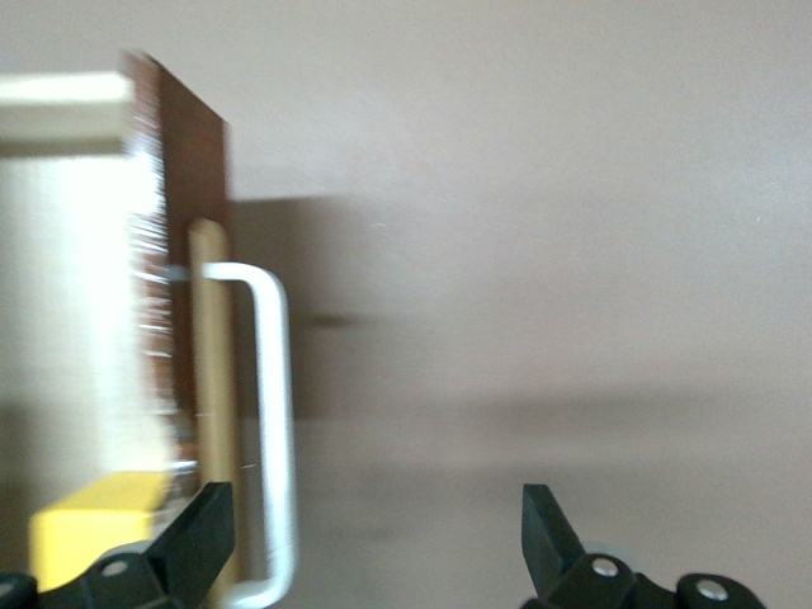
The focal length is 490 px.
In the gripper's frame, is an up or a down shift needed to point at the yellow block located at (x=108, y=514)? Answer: Go down.
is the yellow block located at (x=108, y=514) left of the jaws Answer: yes
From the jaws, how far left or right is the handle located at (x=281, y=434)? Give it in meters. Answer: Roughly 0.052 m left.
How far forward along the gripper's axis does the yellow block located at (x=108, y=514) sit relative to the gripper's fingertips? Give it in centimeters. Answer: Looks like 5.2 cm.
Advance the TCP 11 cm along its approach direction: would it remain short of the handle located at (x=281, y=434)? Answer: no
